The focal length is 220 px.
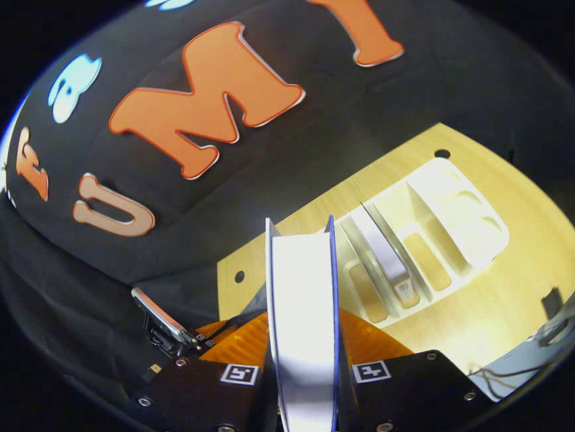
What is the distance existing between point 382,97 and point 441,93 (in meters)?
0.272

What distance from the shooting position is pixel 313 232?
27.66 inches

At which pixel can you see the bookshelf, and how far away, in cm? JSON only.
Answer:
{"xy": [457, 212], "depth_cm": 31.1}

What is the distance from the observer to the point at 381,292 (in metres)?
0.453

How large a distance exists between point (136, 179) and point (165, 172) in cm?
10.7

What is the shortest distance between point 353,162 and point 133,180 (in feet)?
2.310

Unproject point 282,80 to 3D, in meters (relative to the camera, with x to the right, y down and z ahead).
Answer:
(-0.016, -0.362, 0.410)

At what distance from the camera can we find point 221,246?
0.856 m

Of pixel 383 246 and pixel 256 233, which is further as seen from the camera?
pixel 256 233

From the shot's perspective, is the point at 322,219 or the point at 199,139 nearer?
the point at 199,139

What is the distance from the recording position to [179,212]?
64.6 centimetres

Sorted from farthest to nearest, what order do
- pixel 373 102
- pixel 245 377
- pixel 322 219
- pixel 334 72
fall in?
pixel 322 219, pixel 373 102, pixel 334 72, pixel 245 377

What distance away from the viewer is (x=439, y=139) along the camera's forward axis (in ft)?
1.817

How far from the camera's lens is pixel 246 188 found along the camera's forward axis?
25.50 inches

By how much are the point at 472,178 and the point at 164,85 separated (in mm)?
839

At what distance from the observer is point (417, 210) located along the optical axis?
0.421m

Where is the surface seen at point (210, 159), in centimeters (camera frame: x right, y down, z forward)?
(-20.6, -17.2, 52.8)

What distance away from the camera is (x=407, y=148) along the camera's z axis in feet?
2.046
